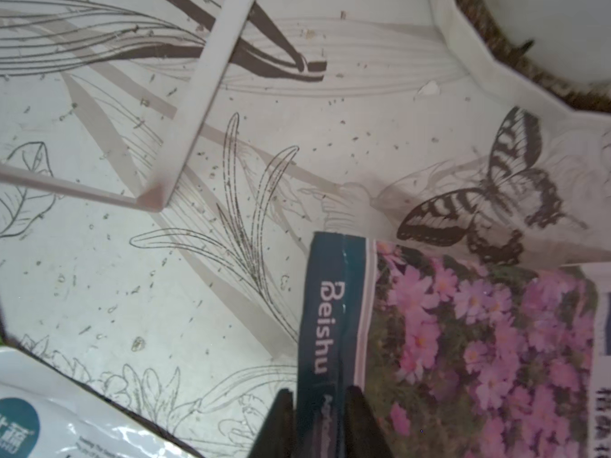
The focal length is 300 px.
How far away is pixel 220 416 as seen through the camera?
0.138 metres

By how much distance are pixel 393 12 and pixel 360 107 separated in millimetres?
46

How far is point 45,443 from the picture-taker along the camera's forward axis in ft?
0.436

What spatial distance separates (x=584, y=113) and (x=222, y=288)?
173mm

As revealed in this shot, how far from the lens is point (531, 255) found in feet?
0.469

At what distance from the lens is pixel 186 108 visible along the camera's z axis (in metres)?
0.143

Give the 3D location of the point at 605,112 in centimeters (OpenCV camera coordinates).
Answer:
(14.2, -5.1, 13.8)

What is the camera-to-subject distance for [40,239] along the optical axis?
0.141m

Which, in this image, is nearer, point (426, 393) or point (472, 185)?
point (426, 393)

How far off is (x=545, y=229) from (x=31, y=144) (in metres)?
0.242

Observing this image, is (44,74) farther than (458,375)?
Yes

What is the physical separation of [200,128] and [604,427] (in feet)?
0.712

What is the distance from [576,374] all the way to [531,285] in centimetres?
4.3

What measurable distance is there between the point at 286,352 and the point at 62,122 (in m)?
0.140

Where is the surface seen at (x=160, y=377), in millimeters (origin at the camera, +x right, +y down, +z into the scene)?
(-64, 62, 139)

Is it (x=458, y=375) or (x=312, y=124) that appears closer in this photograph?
(x=458, y=375)

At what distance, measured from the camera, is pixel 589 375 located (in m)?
0.124

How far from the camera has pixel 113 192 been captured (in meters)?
0.142

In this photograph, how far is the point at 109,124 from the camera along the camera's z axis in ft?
0.469

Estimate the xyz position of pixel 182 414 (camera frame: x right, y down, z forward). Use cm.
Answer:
(-5.5, 7.8, 13.8)

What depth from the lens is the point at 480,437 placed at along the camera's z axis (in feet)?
0.364
